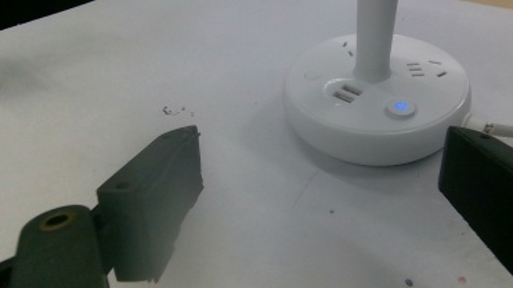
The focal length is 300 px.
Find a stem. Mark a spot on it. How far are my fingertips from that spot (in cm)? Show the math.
Where the fingertips would meet: pixel (316, 139), depth ≈ 11.2 cm
Stem: pixel (376, 18), depth ≈ 16.0 cm
Forward = object depth - fingertip depth = 16.0 - 11.2 = 4.8 cm
Right of the fingertips ≈ 3.6 cm
Down from the fingertips ≈ -6.1 cm
Distance = sqrt(forward^2 + right^2 + down^2) = sqrt(4.8^2 + 3.6^2 + (-6.1)^2) = 8.6 cm
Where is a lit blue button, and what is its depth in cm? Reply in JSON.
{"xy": [398, 107], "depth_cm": 16.2}
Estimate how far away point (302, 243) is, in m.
0.146
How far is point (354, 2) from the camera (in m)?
0.349
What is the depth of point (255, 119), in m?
0.217
